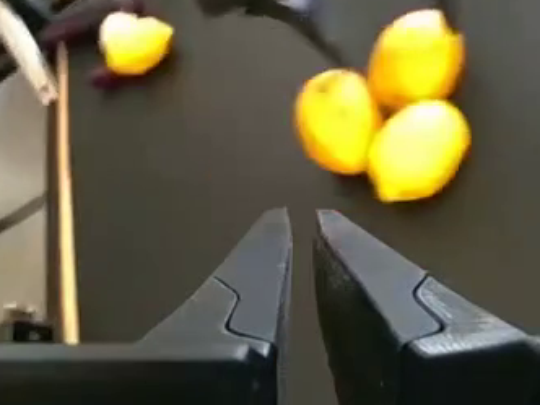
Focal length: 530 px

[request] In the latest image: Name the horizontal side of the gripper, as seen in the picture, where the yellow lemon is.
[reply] right
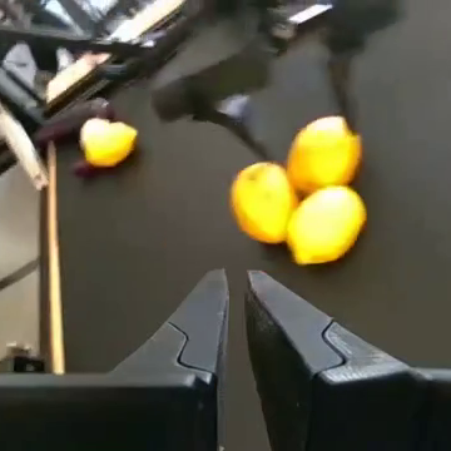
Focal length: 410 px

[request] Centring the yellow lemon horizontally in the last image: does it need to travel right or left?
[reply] left
